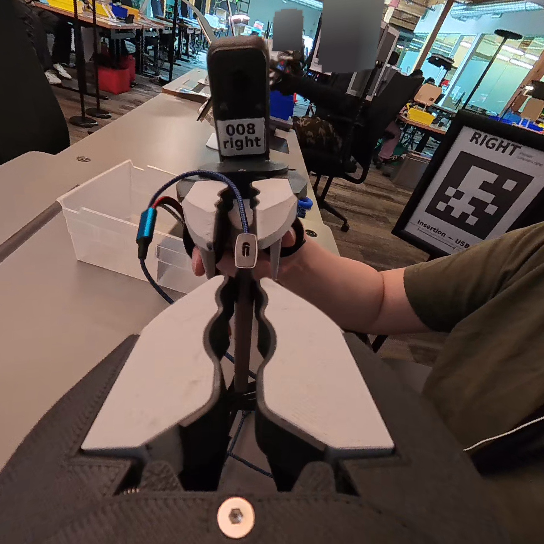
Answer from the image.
Prompt: Depth estimate for the hub at (245, 252), please. Give it in millimeters.
Response: 127 millimetres

Prompt: From where the camera stands, is the surface at (510, 374) or the blue metal sleeve at (146, 226) closer?
Response: the blue metal sleeve at (146, 226)

Prompt: How far off is the framed marker sign at (484, 196) from whoever took this picture? Give it in millimeters.
Response: 768 millimetres

Prompt: Which object, the surface at (516, 399) or the surface at (435, 399), has more distance to the camera?
Response: the surface at (435, 399)

Prompt: what depth is the surface at (94, 164) at
Give it in millimeters.
Response: 826 millimetres

Prompt: What's the as-the-crow-flies distance from the hub at (245, 252) to the framed marker sign at (484, 196)? Give it in millimeters.
Response: 818 millimetres

